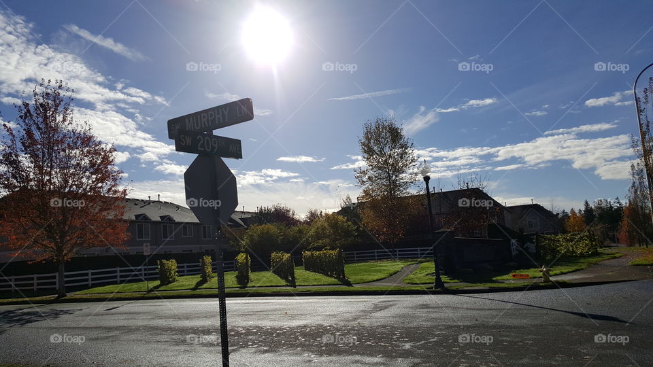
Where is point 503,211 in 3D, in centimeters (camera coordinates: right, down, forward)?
(2739, 438, 6600)

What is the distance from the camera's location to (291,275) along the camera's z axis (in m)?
24.2

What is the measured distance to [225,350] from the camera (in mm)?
4246

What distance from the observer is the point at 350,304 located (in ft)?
47.5

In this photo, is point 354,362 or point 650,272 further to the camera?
point 650,272

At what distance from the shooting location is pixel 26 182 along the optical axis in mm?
21781

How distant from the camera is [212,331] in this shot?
1035 centimetres

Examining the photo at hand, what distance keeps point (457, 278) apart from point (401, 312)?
412 inches

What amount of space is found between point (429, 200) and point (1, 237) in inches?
1623

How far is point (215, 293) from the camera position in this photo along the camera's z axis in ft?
67.6

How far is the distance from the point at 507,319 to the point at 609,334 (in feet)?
7.50

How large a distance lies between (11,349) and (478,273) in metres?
20.5

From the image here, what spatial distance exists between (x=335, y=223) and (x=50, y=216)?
1063 inches

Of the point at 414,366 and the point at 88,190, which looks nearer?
the point at 414,366

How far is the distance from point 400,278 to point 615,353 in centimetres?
1756

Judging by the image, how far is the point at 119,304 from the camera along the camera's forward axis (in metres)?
18.9

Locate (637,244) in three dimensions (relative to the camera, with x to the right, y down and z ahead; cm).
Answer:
(4140, 812, 5672)

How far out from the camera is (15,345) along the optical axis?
981 cm

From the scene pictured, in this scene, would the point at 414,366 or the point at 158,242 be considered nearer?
the point at 414,366

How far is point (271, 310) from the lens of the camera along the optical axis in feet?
44.9

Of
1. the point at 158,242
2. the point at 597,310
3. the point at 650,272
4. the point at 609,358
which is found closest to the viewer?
the point at 609,358

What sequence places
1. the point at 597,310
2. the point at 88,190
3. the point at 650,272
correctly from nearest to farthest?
the point at 597,310 < the point at 650,272 < the point at 88,190

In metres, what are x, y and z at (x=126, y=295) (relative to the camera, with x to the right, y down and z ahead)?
(-10.36, 5.84, 22.08)
